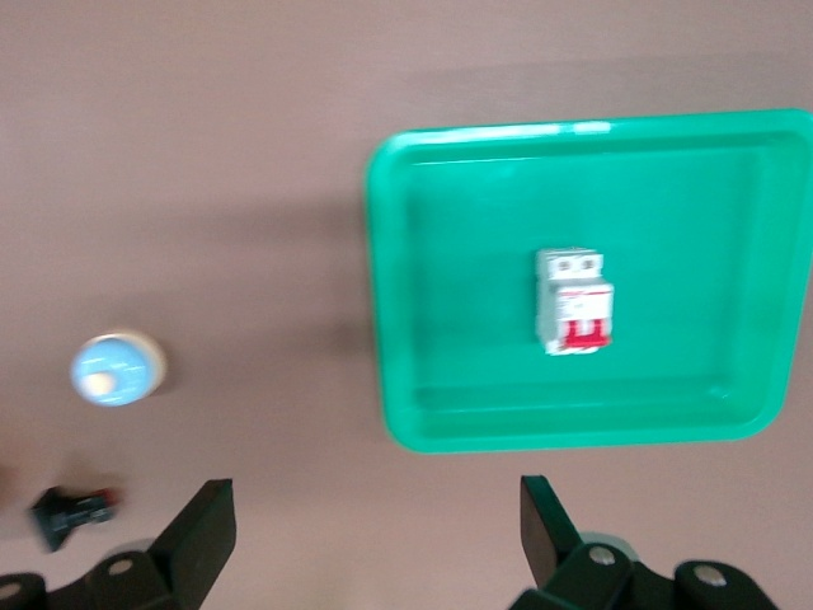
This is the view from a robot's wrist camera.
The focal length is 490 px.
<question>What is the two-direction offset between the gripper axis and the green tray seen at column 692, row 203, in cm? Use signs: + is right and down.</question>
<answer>23.7, -11.5</answer>
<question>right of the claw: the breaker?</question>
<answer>Yes</answer>
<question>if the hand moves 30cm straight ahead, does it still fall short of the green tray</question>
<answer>No</answer>
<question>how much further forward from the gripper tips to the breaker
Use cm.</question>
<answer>18.3</answer>
